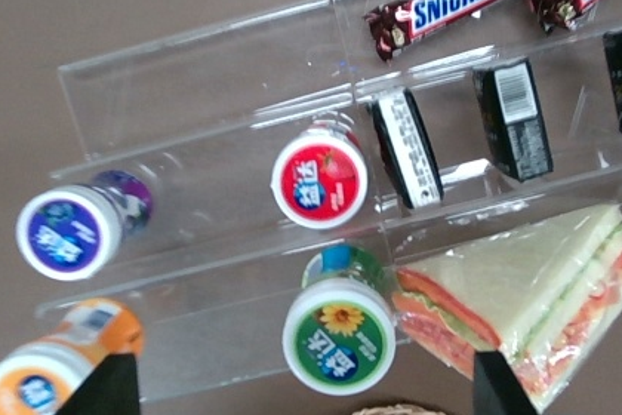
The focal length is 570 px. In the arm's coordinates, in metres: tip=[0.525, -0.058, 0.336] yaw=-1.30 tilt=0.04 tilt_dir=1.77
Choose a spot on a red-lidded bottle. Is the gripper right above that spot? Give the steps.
Red-lidded bottle: at (320, 181)
Spot straight below the gripper: (343, 214)
Offset right in the picture ≈ -0.013 m
Offset up in the picture ≈ 0.020 m
Picture right, in the arm's axes = (cos(yaw), sin(yaw)) = (cos(-1.30), sin(-1.30)) = (0.267, -0.964)
Picture up, in the arm's axes = (-sin(yaw), cos(yaw)) = (0.964, 0.267)
Move = offset right × picture right + offset up × picture up = -0.013 × (0.267, -0.964) + 0.020 × (0.964, 0.267) = (0.016, 0.018) m
Target = tip + move = (0.525, -0.058) + (0.016, 0.018) = (0.541, -0.040) m
Distance to move = √(0.016² + 0.018²) = 0.024 m
Lined up (within 0.02 m)? 0.024 ≥ 0.02, so no
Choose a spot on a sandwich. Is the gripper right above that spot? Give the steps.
Sandwich: at (519, 294)
Spot straight below the gripper: (343, 214)
Offset right in the picture ≈ 0.086 m
Offset up in the picture ≈ -0.027 m
Picture right, in the arm's axes = (cos(yaw), sin(yaw)) = (cos(-1.30), sin(-1.30)) = (0.267, -0.964)
Picture up, in the arm's axes = (-sin(yaw), cos(yaw)) = (0.964, 0.267)
Move = offset right × picture right + offset up × picture up = 0.086 × (0.267, -0.964) + (-0.027) × (0.964, 0.267) = (-0.003, -0.090) m
Target = tip + move = (0.525, -0.058) + (-0.003, -0.090) = (0.522, -0.148) m
Distance to move = √((-0.003)² + (-0.090)²) = 0.090 m
Lined up (within 0.02 m)? 0.090 ≥ 0.02, so no
